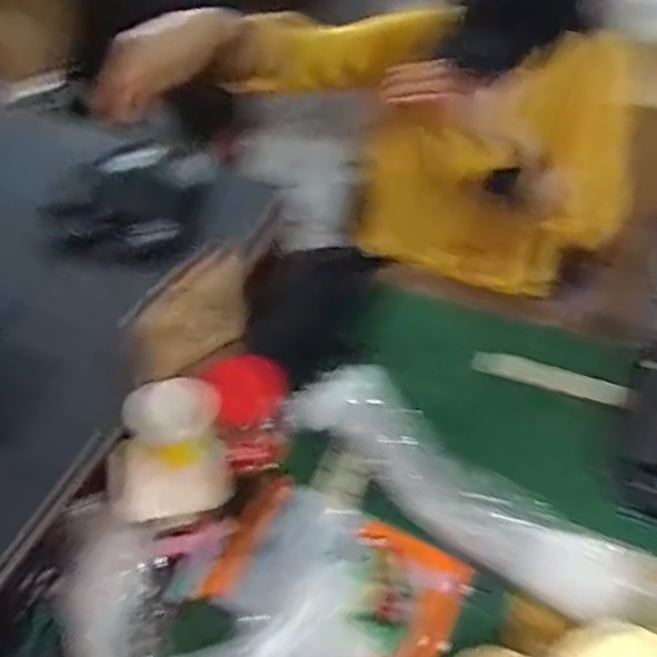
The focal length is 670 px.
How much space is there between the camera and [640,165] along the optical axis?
153.1 cm

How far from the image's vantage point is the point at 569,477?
1.089m

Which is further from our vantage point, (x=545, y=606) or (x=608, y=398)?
(x=608, y=398)

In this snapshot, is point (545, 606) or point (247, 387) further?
point (247, 387)

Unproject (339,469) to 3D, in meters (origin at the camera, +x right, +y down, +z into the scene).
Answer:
(0.012, 0.173, 0.830)

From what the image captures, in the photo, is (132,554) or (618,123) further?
(618,123)

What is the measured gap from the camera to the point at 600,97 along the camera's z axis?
104.7 cm

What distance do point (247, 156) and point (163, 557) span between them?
1.176 meters

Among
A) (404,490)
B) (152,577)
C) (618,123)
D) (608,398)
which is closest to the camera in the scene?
(152,577)

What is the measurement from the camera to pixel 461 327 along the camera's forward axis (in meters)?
0.984

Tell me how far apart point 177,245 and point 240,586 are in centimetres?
50.4

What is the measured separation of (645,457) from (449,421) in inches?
11.98

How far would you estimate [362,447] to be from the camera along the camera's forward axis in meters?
0.846

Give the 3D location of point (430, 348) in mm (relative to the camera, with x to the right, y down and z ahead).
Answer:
(146, 28, 991)

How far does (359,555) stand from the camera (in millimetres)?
752

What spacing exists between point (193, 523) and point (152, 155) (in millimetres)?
673

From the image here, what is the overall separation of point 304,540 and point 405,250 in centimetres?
64.1

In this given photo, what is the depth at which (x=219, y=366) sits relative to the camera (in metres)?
0.822

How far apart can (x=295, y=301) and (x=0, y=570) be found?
1.743 ft

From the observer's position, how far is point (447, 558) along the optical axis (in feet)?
2.533

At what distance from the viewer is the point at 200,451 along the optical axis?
0.779 m

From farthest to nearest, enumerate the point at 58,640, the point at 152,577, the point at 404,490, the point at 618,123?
1. the point at 618,123
2. the point at 404,490
3. the point at 152,577
4. the point at 58,640

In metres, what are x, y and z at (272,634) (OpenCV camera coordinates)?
(-0.057, 0.302, 0.668)
